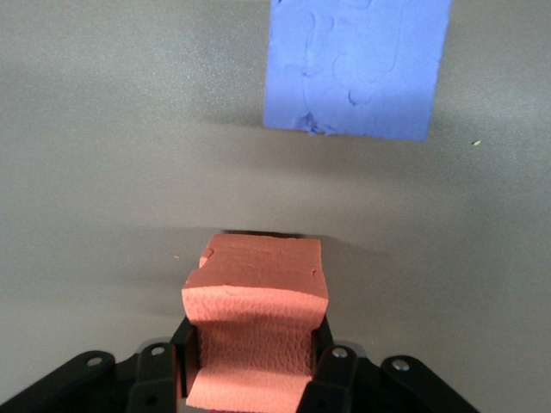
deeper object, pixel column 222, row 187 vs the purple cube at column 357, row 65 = pixel column 222, row 187
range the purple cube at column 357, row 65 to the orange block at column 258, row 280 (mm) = 91
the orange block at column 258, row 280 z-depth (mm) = 140
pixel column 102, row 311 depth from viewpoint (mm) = 219
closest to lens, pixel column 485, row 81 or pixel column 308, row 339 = pixel column 308, row 339
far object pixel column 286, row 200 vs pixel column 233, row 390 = pixel column 286, row 200
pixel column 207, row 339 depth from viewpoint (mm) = 139
